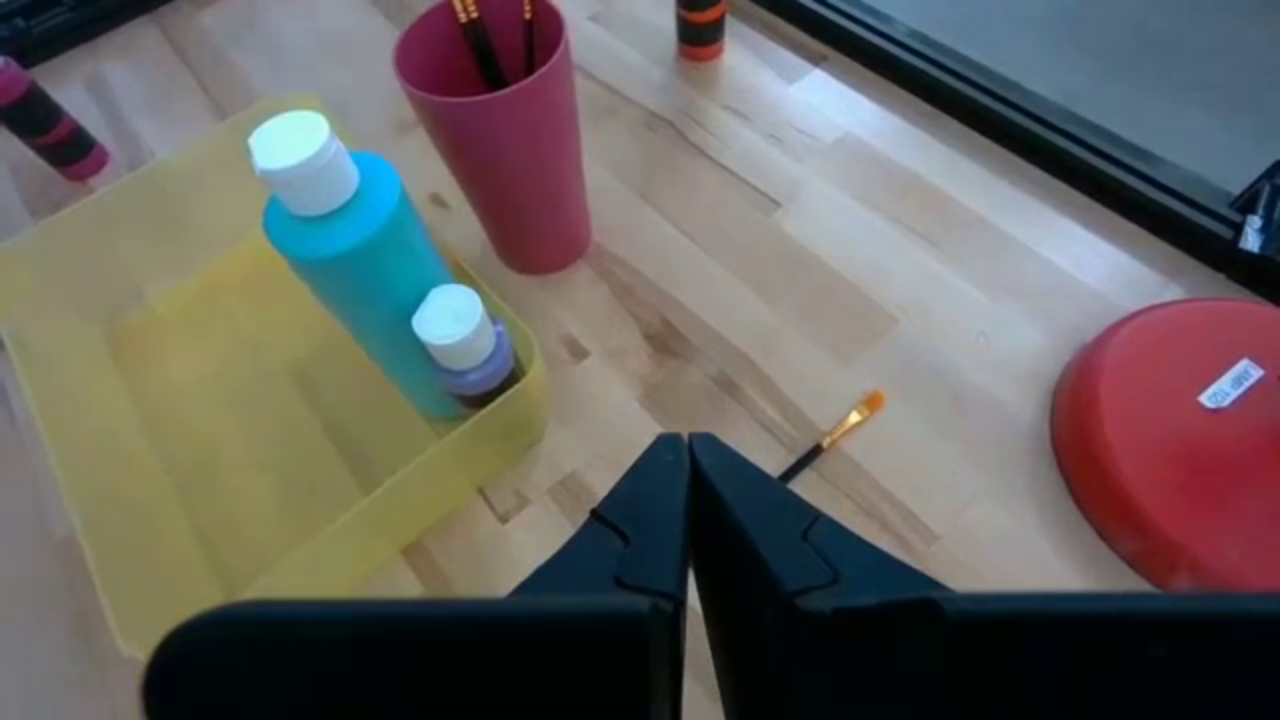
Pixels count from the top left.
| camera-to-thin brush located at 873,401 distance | 31.4 cm |
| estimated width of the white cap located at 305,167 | 2.6 cm |
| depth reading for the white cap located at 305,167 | 19.8 cm |
